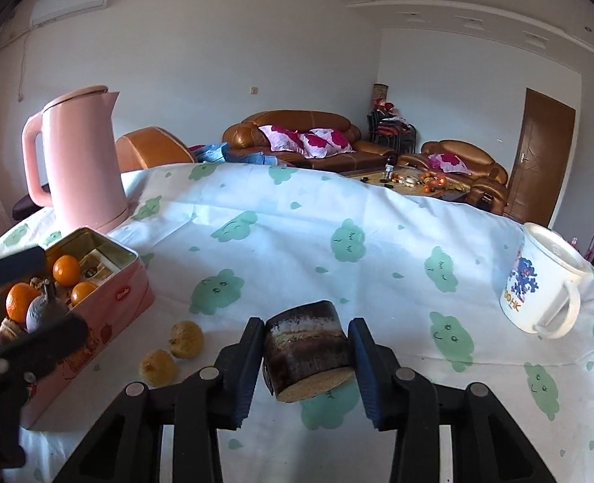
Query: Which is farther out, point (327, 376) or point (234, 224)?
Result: Of the pair point (327, 376) and point (234, 224), the one farther out is point (234, 224).
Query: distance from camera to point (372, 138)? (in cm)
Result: The estimated depth of point (372, 138) from the camera is 379.0 cm.
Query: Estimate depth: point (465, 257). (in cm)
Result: In camera coordinates, point (465, 257) has a depth of 27.5 cm.
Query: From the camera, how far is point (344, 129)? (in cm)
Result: Point (344, 129) has a depth from the camera of 326.1 cm.
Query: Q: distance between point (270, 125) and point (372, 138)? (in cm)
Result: Straight-line distance, point (270, 125) to point (372, 138): 207.1 cm.
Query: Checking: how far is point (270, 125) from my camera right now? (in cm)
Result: The camera is separated from point (270, 125) by 242.2 cm.
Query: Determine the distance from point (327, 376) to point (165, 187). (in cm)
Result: Point (165, 187) lies at a distance from point (327, 376) of about 40.3 cm.
